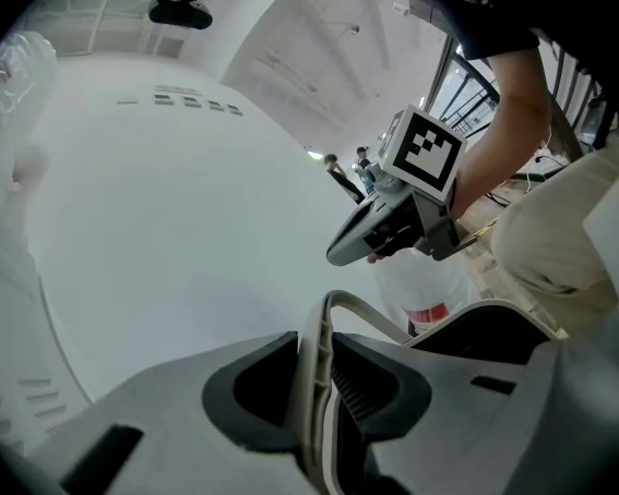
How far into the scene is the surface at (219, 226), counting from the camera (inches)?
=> 12.0 in
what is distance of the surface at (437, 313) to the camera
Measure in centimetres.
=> 39.0 cm
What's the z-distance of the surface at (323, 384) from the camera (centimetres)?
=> 6.9 cm
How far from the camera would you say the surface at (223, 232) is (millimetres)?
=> 302 mm
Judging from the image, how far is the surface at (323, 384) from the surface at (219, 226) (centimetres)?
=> 32.0 cm
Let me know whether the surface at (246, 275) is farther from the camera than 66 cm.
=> no
